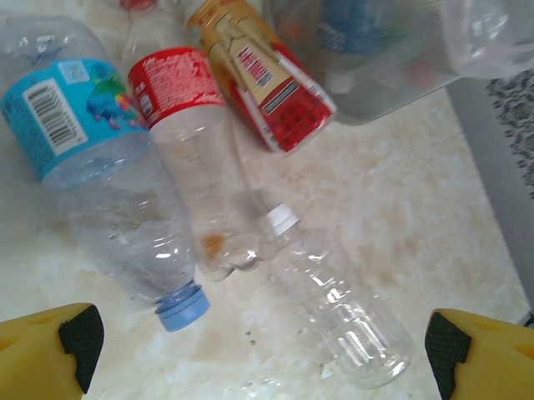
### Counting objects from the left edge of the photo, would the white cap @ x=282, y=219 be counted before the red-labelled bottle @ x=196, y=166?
no

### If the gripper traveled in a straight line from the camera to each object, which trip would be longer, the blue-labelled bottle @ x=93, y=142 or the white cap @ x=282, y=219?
the white cap

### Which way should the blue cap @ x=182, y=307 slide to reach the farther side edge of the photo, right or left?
right

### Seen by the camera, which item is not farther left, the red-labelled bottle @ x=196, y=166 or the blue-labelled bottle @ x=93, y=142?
the red-labelled bottle

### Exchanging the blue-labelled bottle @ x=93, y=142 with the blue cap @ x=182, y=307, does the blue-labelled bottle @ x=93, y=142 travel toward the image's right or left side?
right

